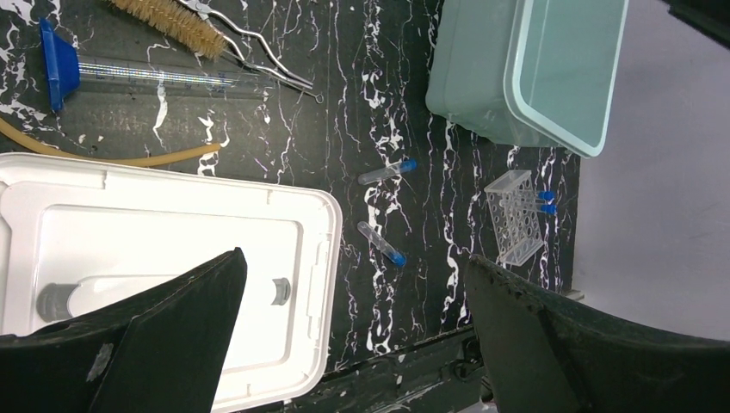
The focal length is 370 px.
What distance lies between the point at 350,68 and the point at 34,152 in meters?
0.29

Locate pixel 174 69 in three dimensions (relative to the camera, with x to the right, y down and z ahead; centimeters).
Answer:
(-15.2, -11.6, 30.5)

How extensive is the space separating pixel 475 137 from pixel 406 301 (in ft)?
0.85

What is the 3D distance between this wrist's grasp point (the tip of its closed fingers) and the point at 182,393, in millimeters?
75

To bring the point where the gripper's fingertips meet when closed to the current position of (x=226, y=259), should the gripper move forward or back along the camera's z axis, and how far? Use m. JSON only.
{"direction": "back", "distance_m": 0.020}

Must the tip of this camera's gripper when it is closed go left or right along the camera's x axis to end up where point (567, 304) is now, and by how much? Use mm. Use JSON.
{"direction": "right", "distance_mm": 54}

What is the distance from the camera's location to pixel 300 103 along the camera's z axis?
0.38 meters

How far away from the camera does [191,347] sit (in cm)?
10.1

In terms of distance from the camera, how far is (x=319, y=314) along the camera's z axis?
40.9 centimetres

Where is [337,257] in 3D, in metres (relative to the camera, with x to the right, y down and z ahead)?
(-0.023, 0.051, 0.404)

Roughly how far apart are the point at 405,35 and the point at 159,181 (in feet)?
1.07

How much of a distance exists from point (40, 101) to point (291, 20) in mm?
221

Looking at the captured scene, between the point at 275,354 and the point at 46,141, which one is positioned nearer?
the point at 46,141

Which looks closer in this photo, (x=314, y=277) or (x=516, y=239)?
(x=314, y=277)

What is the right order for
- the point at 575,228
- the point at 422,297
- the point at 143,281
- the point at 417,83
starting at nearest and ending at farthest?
the point at 143,281
the point at 417,83
the point at 422,297
the point at 575,228

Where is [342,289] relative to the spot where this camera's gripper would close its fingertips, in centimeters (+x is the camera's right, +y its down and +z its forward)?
(-1.6, 7.4, 28.3)

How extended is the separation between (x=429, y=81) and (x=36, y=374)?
48.9 cm

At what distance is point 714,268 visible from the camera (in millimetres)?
609

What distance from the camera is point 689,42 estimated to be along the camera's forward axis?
62.4 centimetres

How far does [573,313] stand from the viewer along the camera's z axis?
83 millimetres

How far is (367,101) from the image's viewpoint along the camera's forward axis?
0.43m

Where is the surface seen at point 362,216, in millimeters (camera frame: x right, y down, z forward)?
(5, 7, 441)

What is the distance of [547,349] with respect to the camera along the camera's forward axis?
0.272ft

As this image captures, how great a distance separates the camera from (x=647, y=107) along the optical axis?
0.67 metres

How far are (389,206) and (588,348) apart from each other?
396 mm

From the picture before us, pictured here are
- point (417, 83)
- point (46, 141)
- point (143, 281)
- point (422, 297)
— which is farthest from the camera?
point (422, 297)

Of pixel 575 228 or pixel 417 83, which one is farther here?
pixel 575 228
